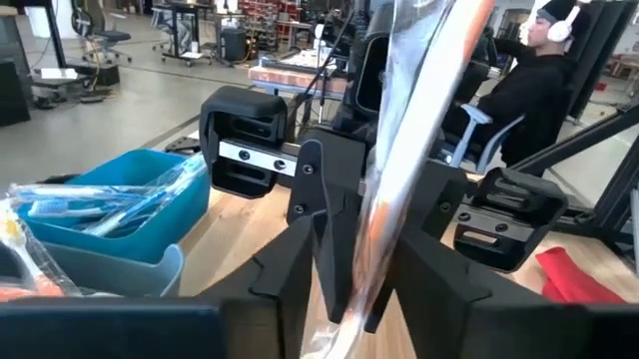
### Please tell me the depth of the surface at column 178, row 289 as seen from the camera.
25.9 cm.

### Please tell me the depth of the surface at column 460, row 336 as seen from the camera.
6.1 cm.

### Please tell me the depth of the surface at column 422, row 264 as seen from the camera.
7.6 cm.

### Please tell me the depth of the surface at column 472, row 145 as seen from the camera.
169.1 cm.

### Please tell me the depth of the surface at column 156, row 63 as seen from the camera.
495.7 cm.

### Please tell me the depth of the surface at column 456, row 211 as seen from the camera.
17.4 cm.

